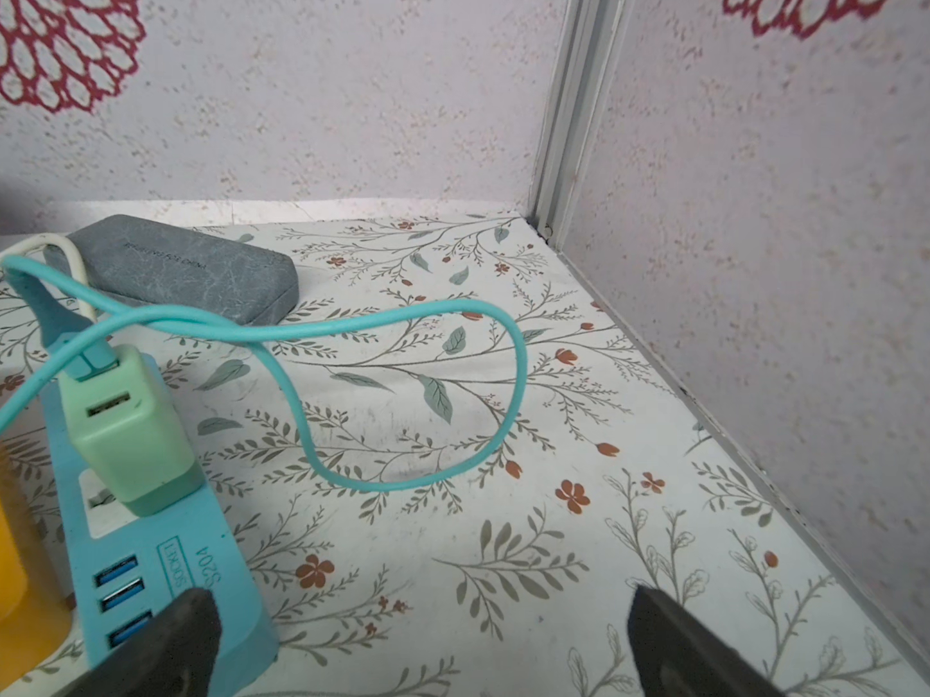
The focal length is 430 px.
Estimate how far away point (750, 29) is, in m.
0.278
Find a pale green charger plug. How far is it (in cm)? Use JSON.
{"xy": [128, 436], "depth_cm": 14.2}
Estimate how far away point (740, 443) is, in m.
0.312
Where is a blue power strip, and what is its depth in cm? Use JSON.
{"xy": [171, 550], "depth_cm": 16.0}
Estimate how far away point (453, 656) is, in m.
0.166
